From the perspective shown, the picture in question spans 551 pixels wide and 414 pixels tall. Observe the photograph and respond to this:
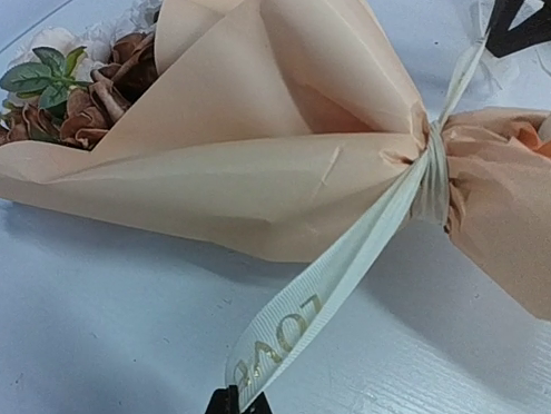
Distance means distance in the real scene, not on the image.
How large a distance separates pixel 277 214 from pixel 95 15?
16.12 inches

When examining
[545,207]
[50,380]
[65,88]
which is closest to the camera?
[545,207]

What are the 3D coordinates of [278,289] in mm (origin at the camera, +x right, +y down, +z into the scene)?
(2, 44, 201)

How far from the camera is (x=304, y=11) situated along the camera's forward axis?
5.07 inches

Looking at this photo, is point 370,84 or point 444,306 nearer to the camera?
point 370,84

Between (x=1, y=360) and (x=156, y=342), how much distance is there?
103mm

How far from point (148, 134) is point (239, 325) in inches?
4.18

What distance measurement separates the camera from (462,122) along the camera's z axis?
0.141m

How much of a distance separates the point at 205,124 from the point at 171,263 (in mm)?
94

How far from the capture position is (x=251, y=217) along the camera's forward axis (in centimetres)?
13.5

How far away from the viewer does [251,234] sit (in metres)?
0.143

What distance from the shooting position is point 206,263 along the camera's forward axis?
0.210 meters

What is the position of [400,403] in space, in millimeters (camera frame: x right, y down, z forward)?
(64, 98, 167)

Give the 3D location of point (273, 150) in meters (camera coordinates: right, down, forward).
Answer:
(-0.001, -0.020, 0.132)

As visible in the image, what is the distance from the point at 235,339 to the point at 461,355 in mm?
122

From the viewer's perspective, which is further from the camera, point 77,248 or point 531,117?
point 77,248

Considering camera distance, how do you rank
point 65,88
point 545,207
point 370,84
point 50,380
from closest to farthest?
point 545,207
point 370,84
point 50,380
point 65,88

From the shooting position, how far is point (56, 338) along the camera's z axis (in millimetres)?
182

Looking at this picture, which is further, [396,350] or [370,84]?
[396,350]

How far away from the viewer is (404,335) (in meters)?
0.186

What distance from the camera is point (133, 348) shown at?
18.2cm

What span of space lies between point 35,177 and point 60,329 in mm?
93

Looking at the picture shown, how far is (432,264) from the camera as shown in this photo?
0.208 m
